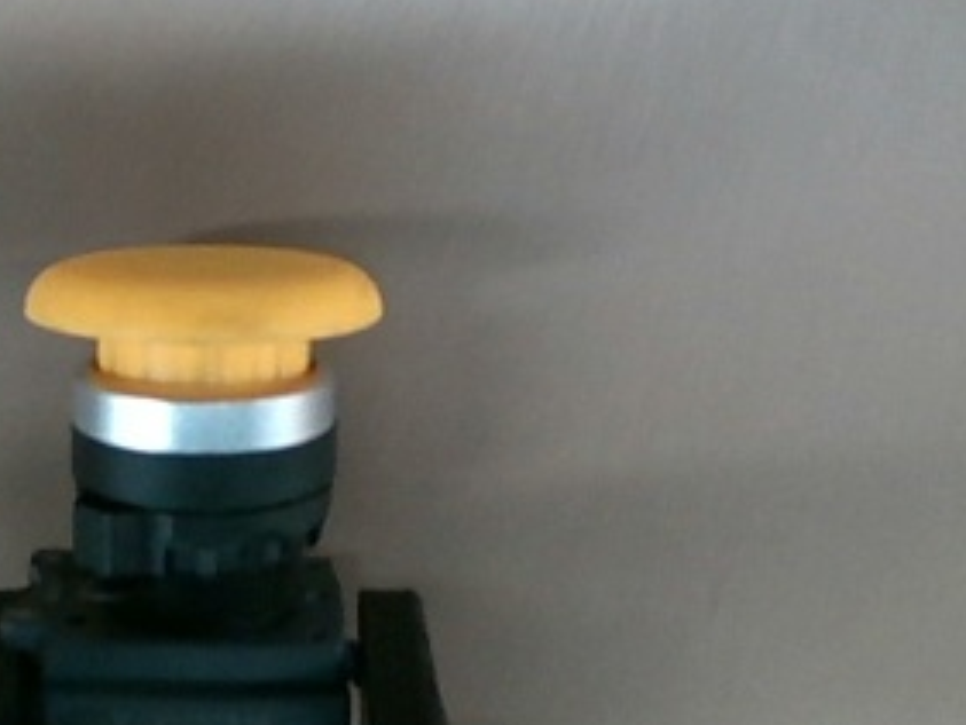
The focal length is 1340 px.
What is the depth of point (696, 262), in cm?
17.1
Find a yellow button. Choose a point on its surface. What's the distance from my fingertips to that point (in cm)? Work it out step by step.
Where the fingertips would meet: at (199, 661), depth: about 16.4 cm
Yellow button: at (183, 317), depth: about 14.5 cm
Ahead = object depth - fingertip depth = 14.5 - 16.4 = -1.9 cm
Right of the fingertips: about 0.0 cm
Down from the fingertips: about -4.4 cm
Total distance = sqrt(ahead^2 + right^2 + down^2) = sqrt((-1.9)^2 + 0.0^2 + (-4.4)^2) = 4.8 cm
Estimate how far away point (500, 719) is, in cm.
17.9
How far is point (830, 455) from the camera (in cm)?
17.4
